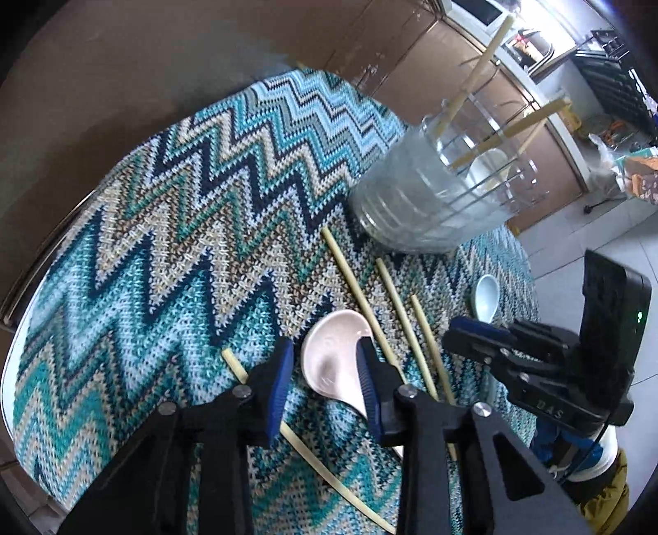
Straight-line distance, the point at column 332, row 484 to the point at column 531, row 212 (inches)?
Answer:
47.7 inches
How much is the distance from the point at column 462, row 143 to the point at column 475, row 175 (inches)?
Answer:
0.8 inches
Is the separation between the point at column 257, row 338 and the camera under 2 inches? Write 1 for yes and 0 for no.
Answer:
0
